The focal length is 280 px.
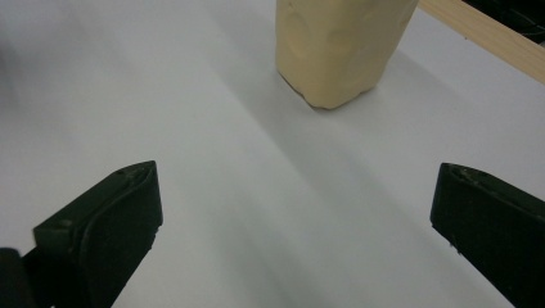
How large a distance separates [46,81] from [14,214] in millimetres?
135

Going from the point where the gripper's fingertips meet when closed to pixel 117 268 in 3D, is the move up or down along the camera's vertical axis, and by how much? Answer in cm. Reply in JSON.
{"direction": "down", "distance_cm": 2.0}

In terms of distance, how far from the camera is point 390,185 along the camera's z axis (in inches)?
8.43

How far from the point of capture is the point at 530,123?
9.63 inches

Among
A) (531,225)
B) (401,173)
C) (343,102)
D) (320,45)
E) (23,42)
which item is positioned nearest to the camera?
(531,225)

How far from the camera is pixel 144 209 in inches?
2.94

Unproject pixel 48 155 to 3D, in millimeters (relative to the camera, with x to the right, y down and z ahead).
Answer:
(-181, 2, 224)

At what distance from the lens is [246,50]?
29.0 cm

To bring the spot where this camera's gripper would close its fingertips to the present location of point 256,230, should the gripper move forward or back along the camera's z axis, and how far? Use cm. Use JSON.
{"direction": "forward", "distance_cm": 8.3}

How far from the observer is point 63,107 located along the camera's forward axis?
250 millimetres

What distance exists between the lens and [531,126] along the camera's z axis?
0.798 ft

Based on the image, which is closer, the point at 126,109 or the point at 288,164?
the point at 288,164

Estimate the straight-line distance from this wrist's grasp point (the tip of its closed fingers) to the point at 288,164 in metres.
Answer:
0.110

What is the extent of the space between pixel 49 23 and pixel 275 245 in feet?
1.137

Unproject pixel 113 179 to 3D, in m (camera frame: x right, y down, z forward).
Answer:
(-0.042, 0.007, 0.073)

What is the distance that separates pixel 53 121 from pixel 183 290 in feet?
0.620

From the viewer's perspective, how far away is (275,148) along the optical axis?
9.06 inches

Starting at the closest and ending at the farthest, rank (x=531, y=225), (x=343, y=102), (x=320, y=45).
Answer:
(x=531, y=225), (x=320, y=45), (x=343, y=102)

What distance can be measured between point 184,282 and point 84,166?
4.92 inches

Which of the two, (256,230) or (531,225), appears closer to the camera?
(531,225)

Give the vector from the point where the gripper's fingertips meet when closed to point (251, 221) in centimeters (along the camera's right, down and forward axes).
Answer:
(-2.4, 4.2, 8.6)

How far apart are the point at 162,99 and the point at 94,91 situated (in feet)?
0.218

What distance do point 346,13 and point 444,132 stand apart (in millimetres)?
144

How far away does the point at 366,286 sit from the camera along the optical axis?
7.00 inches

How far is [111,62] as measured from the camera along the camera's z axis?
28.0cm

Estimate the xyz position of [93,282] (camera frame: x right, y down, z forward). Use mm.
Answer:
(-36, 26, 56)

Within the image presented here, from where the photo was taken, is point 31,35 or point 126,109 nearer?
point 126,109
